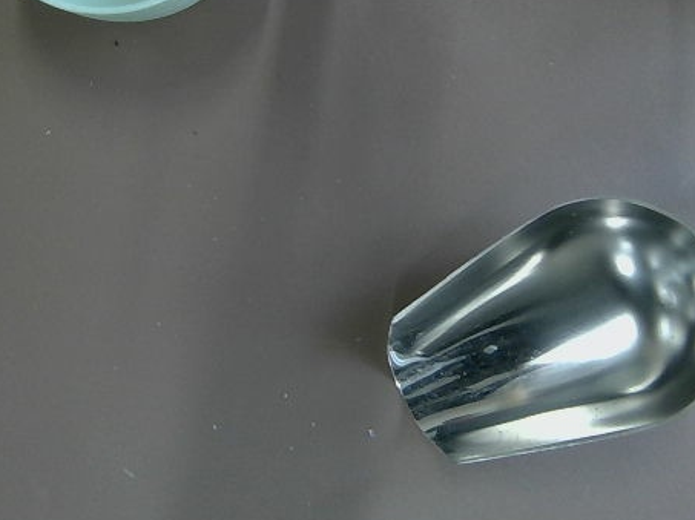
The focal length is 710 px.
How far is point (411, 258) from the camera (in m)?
0.345
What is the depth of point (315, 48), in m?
0.363
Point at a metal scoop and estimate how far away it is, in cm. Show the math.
Pixel: (559, 329)
Endpoints: (601, 199), (656, 423)
Apparent size = sqrt((656 - 601)^2 + (423 - 199)^2) = 231 px
Actual size ≈ 9.6 cm
Depth = focal length * actual size / apparent size = 710 * 9.6 / 231 = 29.5 cm
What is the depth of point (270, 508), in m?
0.334
